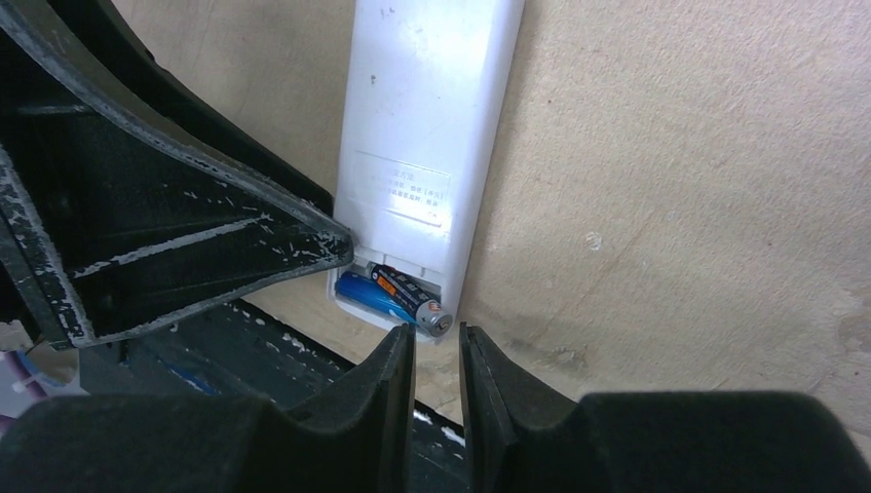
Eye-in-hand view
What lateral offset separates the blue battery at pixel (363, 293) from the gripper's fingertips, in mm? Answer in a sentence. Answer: The lateral move that lines the hand up with the blue battery at pixel (363, 293) is 30 millimeters left.
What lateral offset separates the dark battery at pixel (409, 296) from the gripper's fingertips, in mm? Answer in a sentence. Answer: The lateral move that lines the hand up with the dark battery at pixel (409, 296) is 11 millimeters left.
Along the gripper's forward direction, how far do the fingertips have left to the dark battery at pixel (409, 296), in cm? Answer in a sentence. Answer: The forward offset of the dark battery at pixel (409, 296) from the gripper's fingertips along the gripper's axis is 1.7 centimeters.
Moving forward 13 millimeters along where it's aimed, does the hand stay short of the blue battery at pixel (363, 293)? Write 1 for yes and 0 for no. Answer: 1
